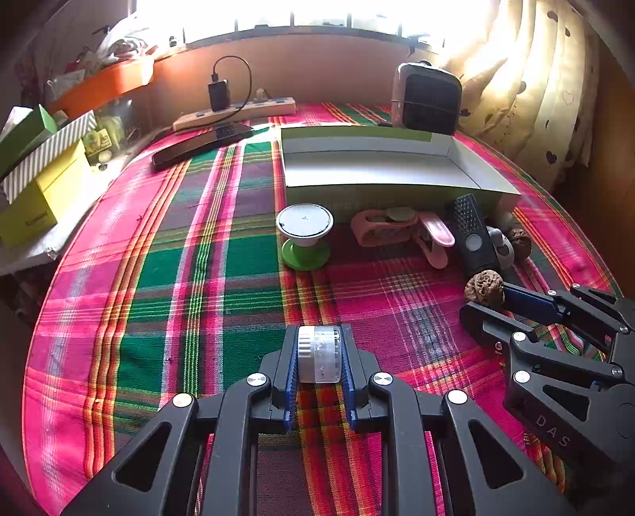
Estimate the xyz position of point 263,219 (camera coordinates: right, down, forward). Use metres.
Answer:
(-0.043, -0.040, 0.192)

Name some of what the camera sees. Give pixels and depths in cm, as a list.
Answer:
- small white jar [320,355]: 9.6 cm
- black remote [472,238]: 14.7 cm
- box [397,199]: 17.3 cm
- green-and-white stand [304,234]: 13.5 cm
- walnut [483,286]: 12.1 cm
- power strip [243,115]: 39.5 cm

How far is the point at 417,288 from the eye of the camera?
0.493 feet

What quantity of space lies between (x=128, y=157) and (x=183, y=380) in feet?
1.603

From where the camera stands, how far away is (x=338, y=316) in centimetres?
13.7

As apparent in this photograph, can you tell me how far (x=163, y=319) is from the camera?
131 mm

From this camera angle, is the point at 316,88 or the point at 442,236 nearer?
the point at 442,236

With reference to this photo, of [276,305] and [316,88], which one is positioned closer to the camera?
[276,305]

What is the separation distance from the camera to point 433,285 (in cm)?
15.2

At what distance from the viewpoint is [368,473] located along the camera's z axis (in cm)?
8.1

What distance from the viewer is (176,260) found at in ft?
0.535

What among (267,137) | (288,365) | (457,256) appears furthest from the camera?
(267,137)

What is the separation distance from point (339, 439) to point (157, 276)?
160 millimetres

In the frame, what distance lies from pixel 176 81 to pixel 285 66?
0.285m

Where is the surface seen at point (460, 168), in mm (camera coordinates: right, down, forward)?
(195, -137, 271)

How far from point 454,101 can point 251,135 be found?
33.0 cm

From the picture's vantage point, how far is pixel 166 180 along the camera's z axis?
0.811 ft

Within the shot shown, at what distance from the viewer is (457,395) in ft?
0.204
